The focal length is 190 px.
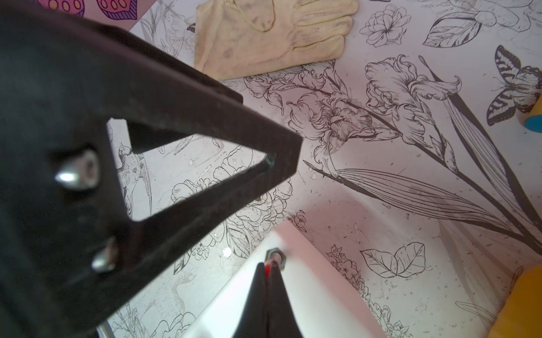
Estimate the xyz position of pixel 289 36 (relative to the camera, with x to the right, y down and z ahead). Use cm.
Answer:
(3.5, -17.4, 27.5)

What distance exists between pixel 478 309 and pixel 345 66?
11.41 inches

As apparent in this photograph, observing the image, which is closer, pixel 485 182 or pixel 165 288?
pixel 485 182

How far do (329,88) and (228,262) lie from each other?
253 mm

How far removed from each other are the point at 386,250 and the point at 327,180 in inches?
3.74

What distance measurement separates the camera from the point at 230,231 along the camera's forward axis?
249 millimetres

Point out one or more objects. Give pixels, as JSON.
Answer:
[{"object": "screw", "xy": [275, 257]}]

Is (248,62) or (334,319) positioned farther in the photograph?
(248,62)

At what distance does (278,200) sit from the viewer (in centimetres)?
24.5

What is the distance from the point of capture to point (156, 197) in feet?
0.911

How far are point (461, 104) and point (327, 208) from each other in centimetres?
19.7

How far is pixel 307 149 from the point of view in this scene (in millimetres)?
251

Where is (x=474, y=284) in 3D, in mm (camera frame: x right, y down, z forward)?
(212, 113, 194)

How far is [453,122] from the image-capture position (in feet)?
0.738

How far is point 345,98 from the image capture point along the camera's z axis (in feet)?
0.832

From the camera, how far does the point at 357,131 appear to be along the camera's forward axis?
243 mm

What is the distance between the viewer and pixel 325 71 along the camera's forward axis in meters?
0.266

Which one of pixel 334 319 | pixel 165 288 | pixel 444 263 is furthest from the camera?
pixel 165 288
